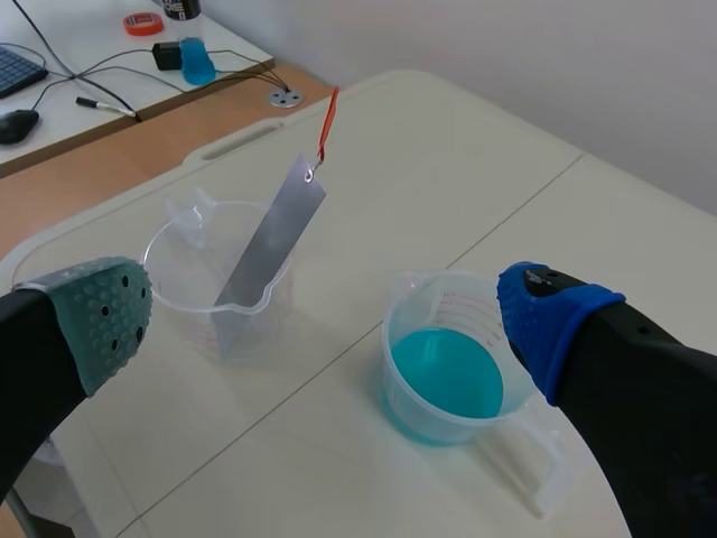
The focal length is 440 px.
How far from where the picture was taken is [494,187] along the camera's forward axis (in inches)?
17.45

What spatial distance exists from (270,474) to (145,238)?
0.23 m

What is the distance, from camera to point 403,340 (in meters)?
0.30

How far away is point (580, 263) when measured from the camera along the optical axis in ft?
1.26

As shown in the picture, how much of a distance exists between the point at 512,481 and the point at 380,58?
2.463ft

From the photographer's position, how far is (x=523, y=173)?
45.8 cm

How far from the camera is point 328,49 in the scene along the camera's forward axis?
2.945 feet

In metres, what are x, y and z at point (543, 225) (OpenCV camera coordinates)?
(0.168, -0.038, 0.412)

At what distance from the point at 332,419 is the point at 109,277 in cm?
22.5

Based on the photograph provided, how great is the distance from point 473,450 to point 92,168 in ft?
2.60

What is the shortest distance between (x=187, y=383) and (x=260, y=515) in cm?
10.3

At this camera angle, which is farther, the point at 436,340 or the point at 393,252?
the point at 393,252

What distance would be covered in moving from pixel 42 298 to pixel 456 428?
0.20 metres

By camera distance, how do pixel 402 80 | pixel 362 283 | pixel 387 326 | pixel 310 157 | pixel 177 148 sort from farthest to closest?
pixel 177 148, pixel 402 80, pixel 310 157, pixel 362 283, pixel 387 326

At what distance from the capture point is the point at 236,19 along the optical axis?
1.07m

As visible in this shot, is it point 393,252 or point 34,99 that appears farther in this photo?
point 34,99

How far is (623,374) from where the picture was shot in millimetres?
77

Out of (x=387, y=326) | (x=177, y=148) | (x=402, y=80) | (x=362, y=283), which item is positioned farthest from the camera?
(x=177, y=148)

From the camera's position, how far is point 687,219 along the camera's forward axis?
1.381ft

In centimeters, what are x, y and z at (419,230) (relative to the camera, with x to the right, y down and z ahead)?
(5.0, -3.3, 40.4)

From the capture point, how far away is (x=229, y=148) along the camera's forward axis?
484 mm

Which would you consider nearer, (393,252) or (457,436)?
(457,436)

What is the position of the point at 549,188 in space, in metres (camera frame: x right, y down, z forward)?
(0.187, -0.078, 0.443)
